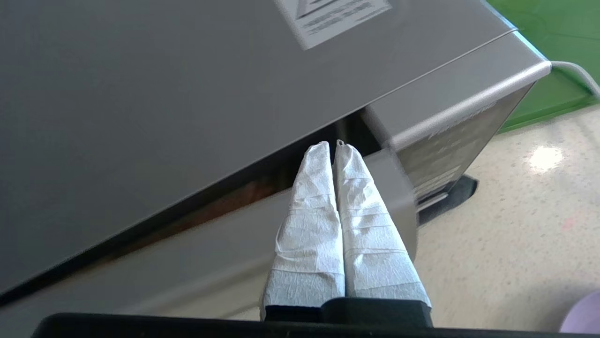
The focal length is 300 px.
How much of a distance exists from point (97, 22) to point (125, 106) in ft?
0.363

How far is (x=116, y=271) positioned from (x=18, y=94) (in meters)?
0.196

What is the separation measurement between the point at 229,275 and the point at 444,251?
0.337 m

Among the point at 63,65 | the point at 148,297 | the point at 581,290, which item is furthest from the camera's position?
the point at 581,290

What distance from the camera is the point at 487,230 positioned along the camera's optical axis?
0.395m

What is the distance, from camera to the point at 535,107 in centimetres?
42.3

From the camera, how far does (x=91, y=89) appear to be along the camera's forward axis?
22.8 cm

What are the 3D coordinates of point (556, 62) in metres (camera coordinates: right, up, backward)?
(0.371, 0.154, -0.430)

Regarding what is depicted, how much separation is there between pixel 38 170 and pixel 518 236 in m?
0.504

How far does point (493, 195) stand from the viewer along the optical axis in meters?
0.408

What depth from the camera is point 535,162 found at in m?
0.411

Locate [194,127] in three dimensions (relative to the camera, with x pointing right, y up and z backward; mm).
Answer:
(-66, 26, -189)

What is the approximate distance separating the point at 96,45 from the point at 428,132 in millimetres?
265

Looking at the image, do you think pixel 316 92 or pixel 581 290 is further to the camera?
pixel 581 290

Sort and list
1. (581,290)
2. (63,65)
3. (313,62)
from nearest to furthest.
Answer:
(313,62) < (63,65) < (581,290)

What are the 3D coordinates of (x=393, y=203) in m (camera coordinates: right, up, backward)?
(0.046, -0.016, -0.146)

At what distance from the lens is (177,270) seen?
0.515 feet

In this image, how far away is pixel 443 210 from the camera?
40.4 cm

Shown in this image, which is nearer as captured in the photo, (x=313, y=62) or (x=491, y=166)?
(x=313, y=62)

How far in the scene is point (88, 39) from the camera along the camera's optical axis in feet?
0.831

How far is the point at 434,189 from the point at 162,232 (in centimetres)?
27.1

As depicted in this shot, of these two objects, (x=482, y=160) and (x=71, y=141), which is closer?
(x=71, y=141)

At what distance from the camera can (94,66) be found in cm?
23.7
